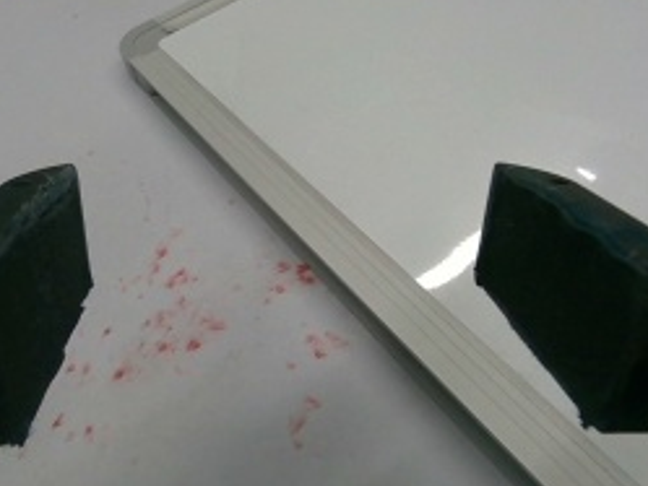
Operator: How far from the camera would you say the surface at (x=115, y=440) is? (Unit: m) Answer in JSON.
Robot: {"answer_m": 0.153}
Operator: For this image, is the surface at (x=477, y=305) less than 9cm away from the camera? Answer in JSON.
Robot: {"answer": false}
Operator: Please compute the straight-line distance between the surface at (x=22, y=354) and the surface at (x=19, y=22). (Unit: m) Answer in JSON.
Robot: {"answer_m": 0.304}
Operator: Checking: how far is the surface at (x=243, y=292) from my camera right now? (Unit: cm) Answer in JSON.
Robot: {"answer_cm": 18.1}
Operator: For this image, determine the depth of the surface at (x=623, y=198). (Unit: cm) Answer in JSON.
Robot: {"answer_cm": 18.9}
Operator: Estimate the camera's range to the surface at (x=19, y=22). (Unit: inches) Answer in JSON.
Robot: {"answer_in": 12.1}
